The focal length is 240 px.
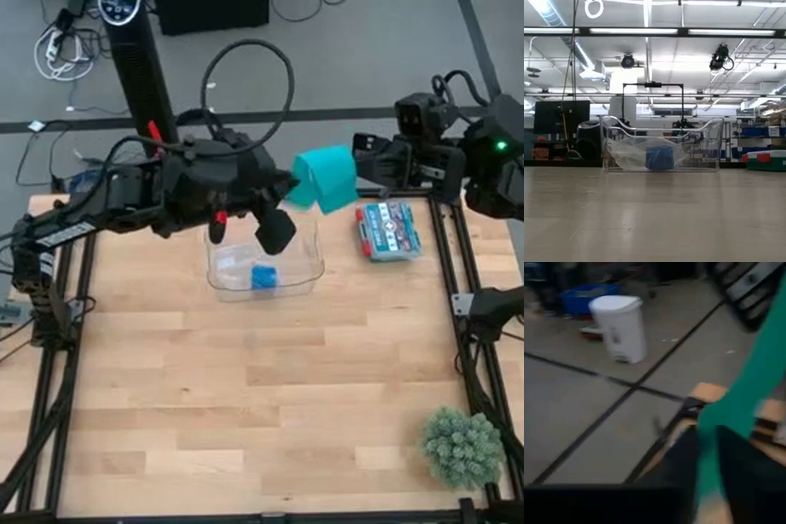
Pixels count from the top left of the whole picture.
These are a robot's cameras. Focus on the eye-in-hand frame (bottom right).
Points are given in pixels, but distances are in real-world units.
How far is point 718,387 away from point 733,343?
6.353 ft

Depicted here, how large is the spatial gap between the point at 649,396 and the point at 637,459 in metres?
0.649

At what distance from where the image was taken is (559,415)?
2.113 metres

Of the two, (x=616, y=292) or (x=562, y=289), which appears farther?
(x=562, y=289)

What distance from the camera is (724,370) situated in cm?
219.7

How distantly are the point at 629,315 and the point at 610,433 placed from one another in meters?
1.095

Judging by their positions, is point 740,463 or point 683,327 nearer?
point 740,463

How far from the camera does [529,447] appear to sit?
6.182ft

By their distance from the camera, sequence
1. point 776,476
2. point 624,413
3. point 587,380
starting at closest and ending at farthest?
point 776,476 < point 624,413 < point 587,380

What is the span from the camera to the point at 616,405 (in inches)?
81.53

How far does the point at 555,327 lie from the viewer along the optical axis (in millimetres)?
3631

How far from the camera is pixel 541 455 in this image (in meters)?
1.801

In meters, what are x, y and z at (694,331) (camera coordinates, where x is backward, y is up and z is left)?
(-2.925, 0.772, -0.502)

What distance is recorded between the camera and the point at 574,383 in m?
2.449

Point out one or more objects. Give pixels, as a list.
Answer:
- strip [771, 343]

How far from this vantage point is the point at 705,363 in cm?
234.6

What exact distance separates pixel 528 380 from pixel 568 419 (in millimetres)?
894

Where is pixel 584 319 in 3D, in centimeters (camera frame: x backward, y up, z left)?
(-354.6, 106.3, 99.6)
